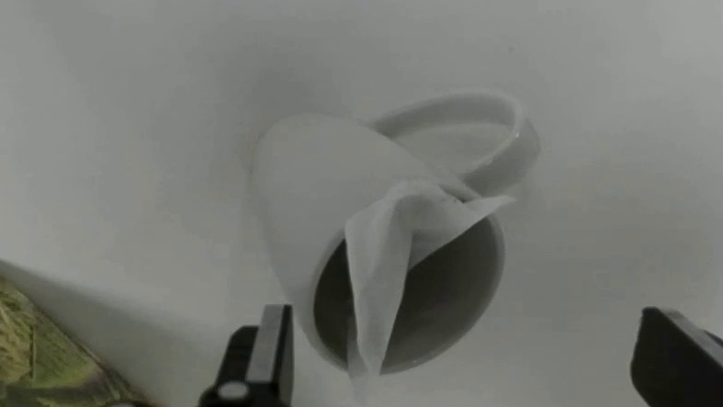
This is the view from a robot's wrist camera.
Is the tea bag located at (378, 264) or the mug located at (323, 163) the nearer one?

the tea bag

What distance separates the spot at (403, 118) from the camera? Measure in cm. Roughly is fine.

30 centimetres

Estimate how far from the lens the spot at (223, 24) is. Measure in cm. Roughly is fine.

25 centimetres

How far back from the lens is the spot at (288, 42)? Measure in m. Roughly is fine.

0.26 metres

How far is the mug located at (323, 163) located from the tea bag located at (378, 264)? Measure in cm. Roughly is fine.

5 centimetres

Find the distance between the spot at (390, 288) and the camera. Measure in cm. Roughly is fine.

19 centimetres

